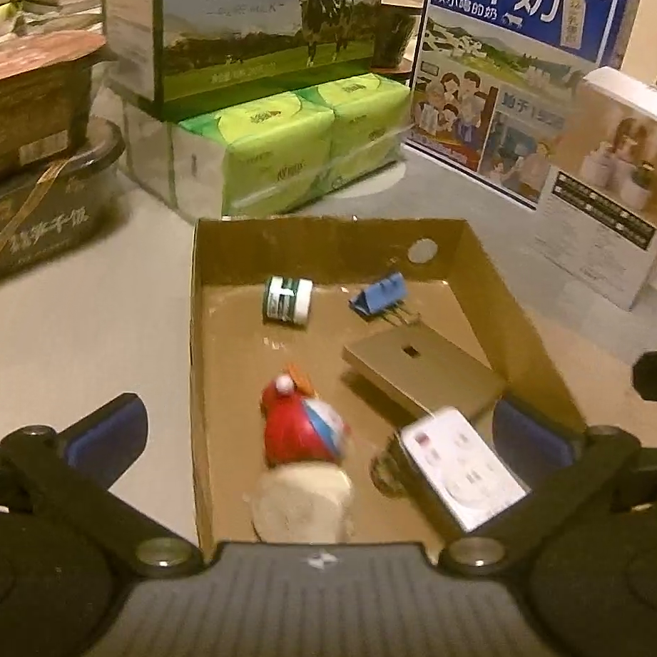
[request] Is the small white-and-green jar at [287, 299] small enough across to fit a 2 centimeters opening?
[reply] No.
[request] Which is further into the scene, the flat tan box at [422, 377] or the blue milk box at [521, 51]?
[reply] blue milk box
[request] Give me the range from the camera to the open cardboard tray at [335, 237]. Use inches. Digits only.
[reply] 15.6
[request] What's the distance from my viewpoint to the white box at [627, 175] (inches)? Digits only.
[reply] 15.7
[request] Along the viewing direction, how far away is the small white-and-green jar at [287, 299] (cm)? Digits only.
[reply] 36.7
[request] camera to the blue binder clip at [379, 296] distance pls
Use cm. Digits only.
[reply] 39.1
